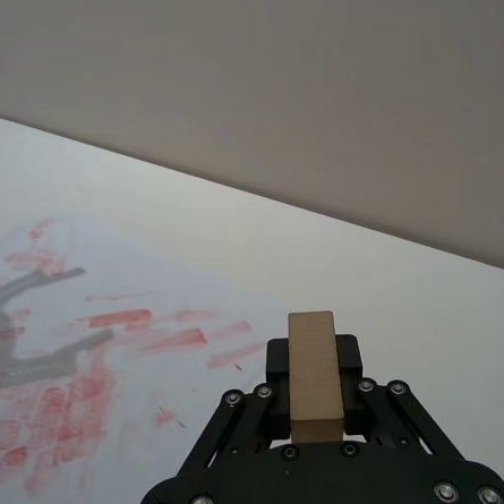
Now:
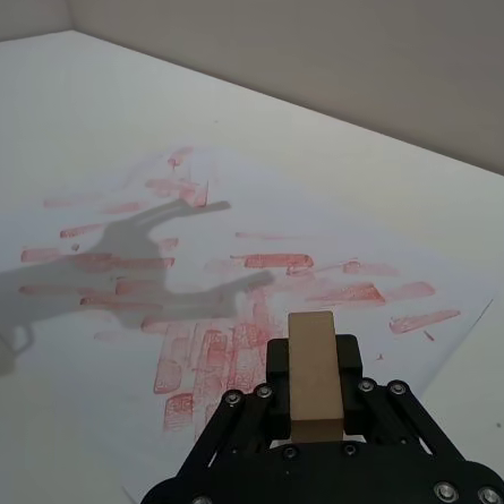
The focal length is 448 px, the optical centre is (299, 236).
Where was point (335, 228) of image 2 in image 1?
[176, 282]
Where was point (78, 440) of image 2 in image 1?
out of view
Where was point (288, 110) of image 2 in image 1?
[150, 173]
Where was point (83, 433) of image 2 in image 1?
out of view
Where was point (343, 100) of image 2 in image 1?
[198, 161]
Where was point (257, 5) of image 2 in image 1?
[113, 82]
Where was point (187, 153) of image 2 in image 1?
[49, 224]
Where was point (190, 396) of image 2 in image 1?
[24, 450]
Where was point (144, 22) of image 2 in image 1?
[14, 95]
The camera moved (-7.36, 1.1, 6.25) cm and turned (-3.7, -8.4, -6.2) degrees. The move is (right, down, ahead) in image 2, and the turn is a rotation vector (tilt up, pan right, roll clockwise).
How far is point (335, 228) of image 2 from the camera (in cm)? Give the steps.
Match in image 1: (176, 282)
Lens distortion: small
With the camera's turn undone = (176, 282) rotated by (3.7, 8.4, 6.2) degrees = (242, 242)
Parallax in x = 242 - 335 = -93 px
Pixels from centre = 242 - 299 = -57 px
Depth = (focal length × move right - pixels from centre × move ahead) / parallax = (448 × (-7.36) - (-57) × 6.25) / (-93) = (-3297.28 - (-356.25)) / (-93) = -2941.03 / (-93) = 31.6 cm
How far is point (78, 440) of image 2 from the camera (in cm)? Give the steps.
Match in image 1: out of view, so can't triangulate
Estimated depth ≈ 19.2 cm
